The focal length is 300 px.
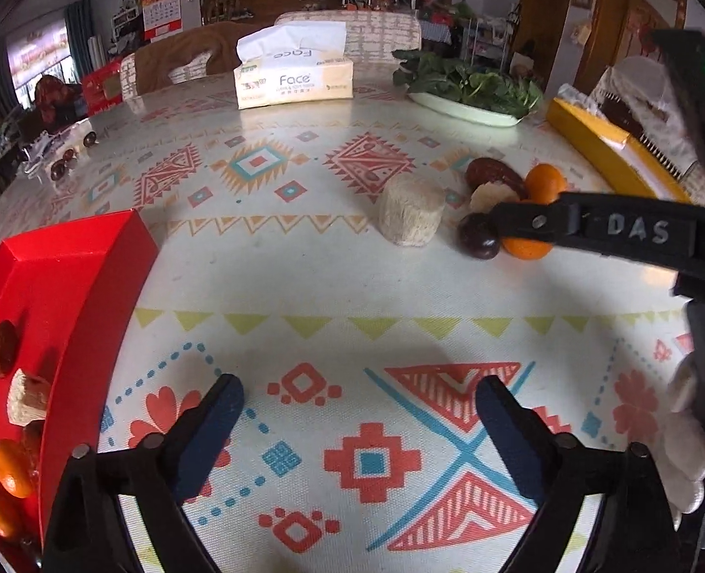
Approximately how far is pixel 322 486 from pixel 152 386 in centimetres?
9.0

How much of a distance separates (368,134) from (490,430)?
0.833 ft

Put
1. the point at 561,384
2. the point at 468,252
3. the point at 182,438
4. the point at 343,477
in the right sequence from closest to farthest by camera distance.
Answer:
the point at 182,438 < the point at 343,477 < the point at 561,384 < the point at 468,252

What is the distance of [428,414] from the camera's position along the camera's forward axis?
11.2cm

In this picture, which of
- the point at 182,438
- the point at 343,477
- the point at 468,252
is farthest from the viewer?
the point at 468,252

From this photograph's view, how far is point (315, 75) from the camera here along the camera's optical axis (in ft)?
0.902

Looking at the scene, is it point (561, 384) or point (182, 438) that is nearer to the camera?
point (182, 438)

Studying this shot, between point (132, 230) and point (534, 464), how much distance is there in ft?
0.664

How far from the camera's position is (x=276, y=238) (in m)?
0.168

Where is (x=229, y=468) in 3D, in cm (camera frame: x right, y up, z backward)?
(-5.0, -7.2, -9.5)

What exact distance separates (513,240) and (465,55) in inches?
156.23

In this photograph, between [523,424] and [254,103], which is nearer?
[523,424]

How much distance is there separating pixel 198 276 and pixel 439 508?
0.533 feet

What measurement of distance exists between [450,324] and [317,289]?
6.8cm

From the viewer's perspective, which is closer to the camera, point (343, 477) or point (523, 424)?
point (523, 424)

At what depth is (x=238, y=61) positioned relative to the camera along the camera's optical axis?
59.5 cm

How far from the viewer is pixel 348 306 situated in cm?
14.2

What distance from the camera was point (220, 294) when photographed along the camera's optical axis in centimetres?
14.4

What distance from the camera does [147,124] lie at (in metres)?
0.310

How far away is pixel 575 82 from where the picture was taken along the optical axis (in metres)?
1.567

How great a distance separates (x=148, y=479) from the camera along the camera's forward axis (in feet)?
0.158

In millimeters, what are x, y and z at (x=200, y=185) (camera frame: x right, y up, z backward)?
(-120, 79, -202)

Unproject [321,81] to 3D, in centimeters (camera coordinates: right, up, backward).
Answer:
(-3.7, 23.6, -28.3)
